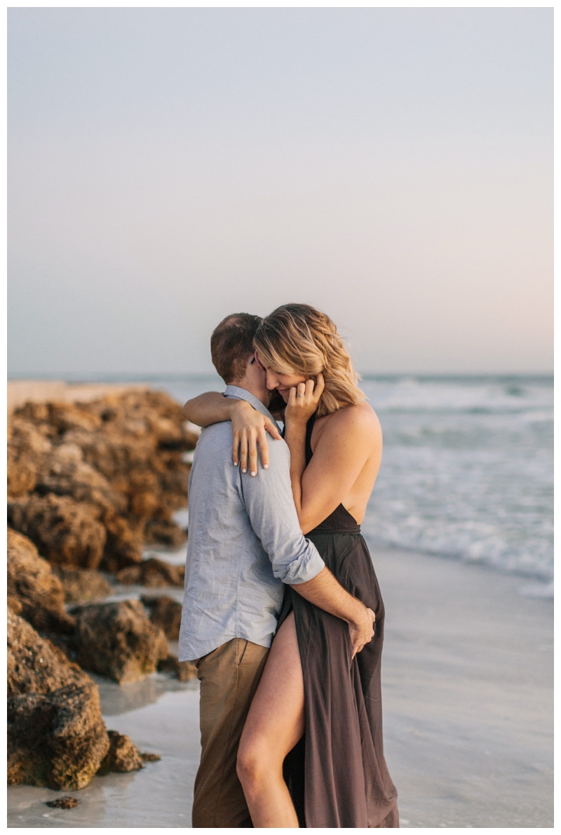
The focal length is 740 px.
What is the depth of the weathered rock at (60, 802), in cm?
352.0
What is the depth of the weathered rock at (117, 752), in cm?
388.6
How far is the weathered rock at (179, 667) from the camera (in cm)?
521.1
